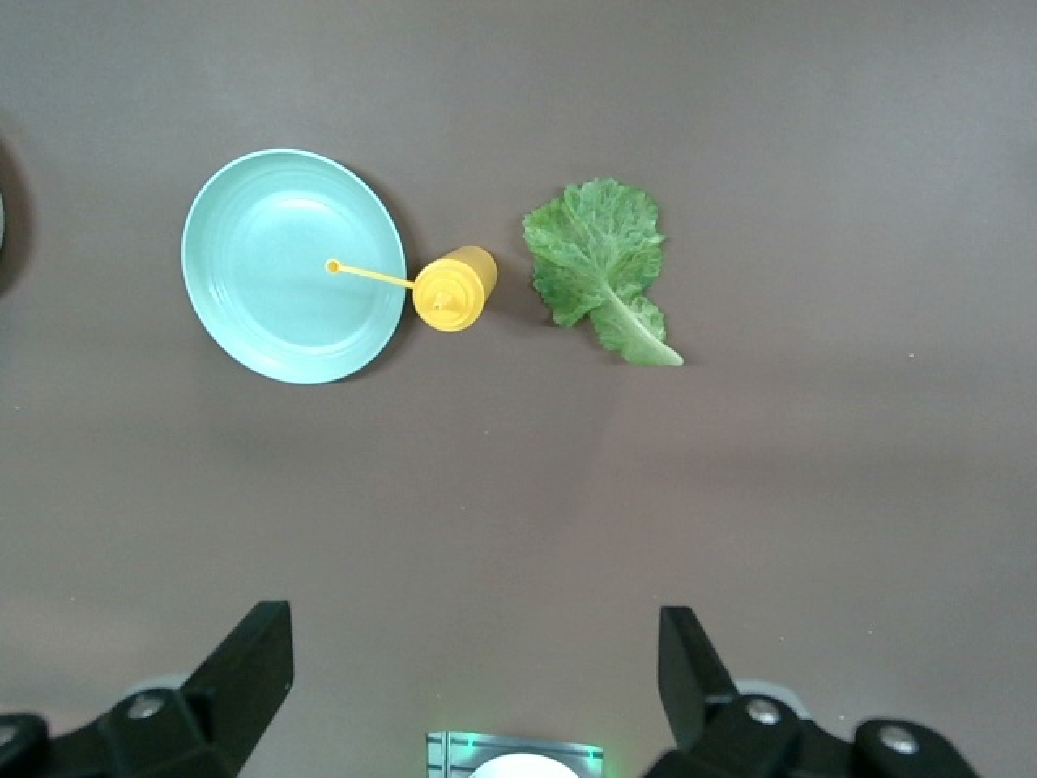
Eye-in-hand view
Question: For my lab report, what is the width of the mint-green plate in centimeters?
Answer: 19.7 centimetres

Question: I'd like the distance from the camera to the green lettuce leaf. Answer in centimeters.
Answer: 51.8 centimetres

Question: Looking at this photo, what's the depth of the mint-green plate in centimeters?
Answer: 54.2 centimetres

